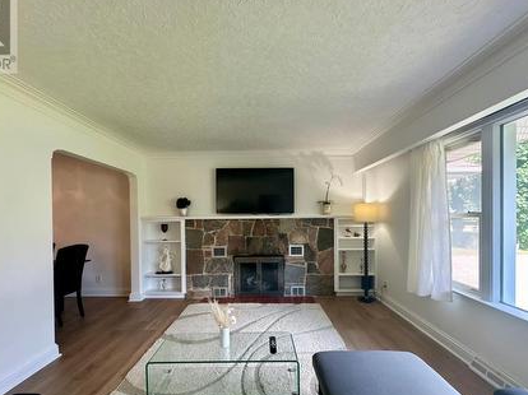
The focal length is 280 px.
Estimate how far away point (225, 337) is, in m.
1.994
